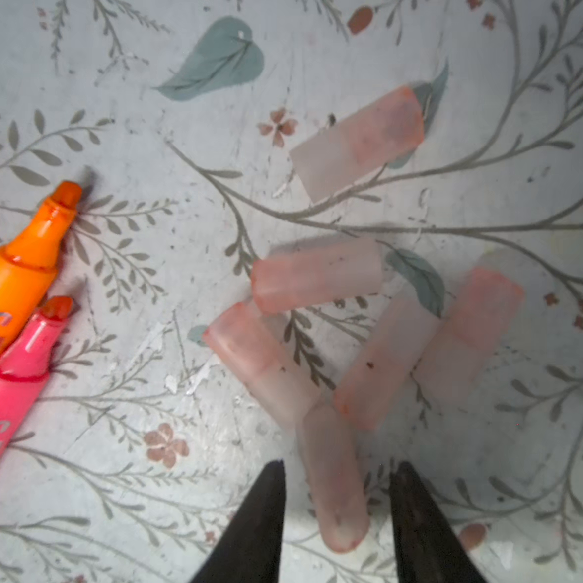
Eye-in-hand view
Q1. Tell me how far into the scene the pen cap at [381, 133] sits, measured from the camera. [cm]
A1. Somewhere near 9.0 cm.

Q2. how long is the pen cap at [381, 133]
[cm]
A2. Around 3.7 cm long.

